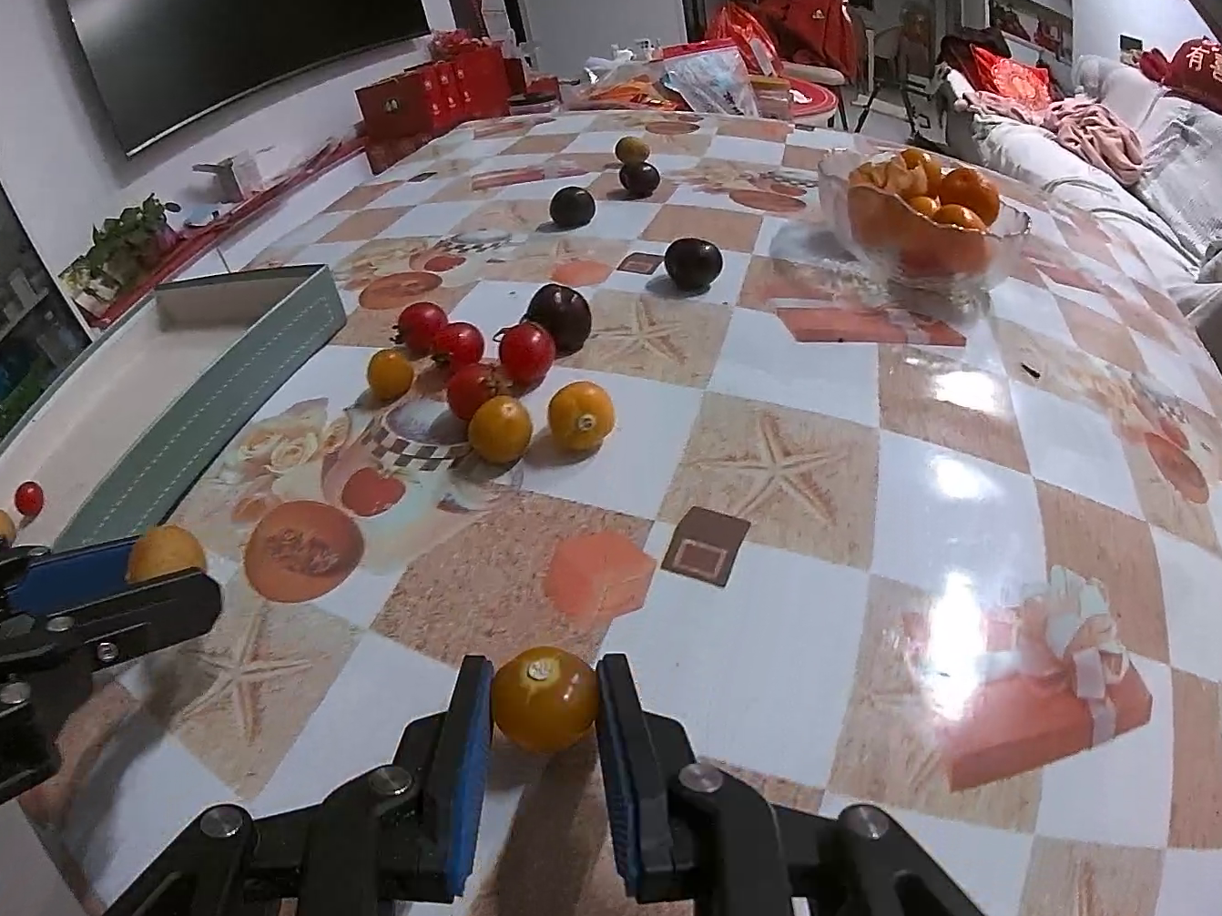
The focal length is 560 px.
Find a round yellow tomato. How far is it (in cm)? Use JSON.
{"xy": [544, 697], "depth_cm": 10.7}
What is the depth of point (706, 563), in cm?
15.0
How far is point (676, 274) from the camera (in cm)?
23.2
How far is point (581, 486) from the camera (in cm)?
17.5
